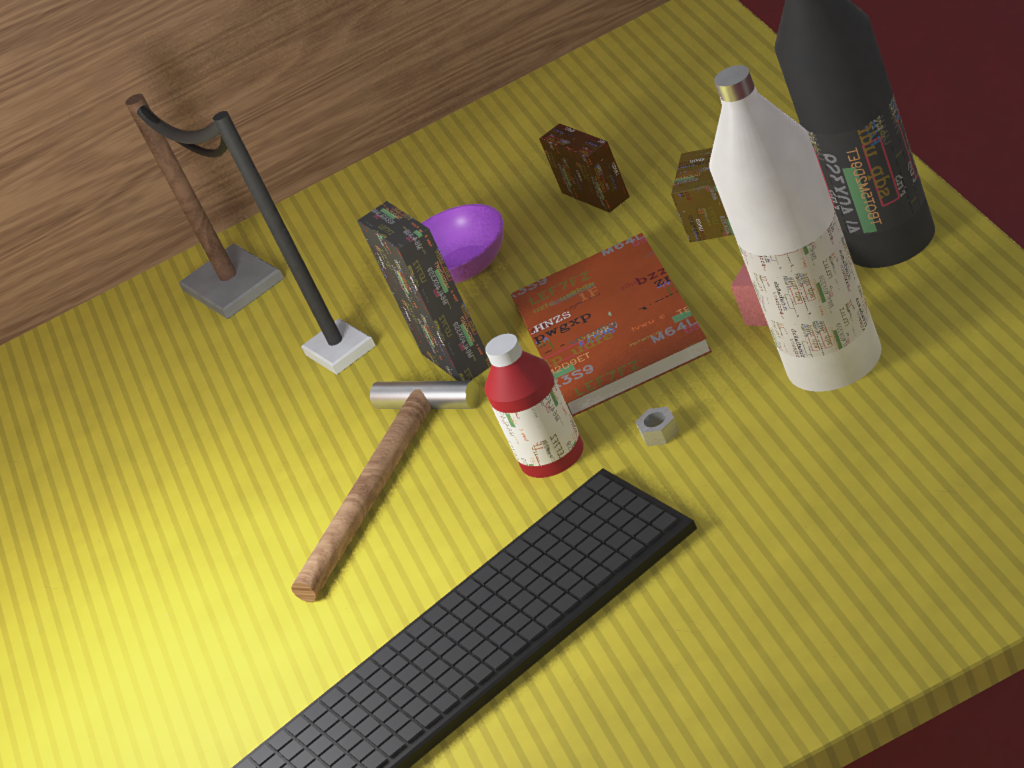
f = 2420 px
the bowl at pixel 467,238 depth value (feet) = 8.4
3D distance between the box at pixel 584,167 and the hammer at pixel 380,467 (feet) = 1.4
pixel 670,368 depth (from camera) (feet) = 7.4
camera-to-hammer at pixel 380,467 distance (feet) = 7.4
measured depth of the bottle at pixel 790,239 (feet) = 6.7
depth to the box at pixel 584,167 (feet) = 8.1
